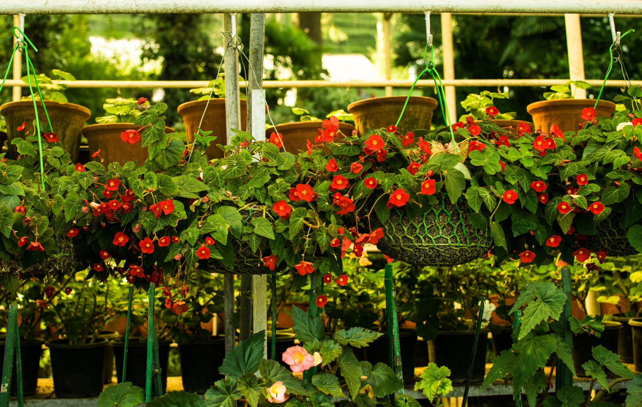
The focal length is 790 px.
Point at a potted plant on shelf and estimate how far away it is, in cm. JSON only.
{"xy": [78, 339], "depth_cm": 324.5}
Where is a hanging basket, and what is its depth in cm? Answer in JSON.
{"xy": [434, 236], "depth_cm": 221.2}
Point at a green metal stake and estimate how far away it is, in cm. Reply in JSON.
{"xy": [392, 329], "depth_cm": 243.9}
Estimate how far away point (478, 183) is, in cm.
221.0
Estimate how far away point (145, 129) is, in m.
2.278
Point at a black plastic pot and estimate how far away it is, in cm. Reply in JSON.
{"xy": [78, 368], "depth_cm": 312.9}
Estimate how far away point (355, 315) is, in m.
3.261
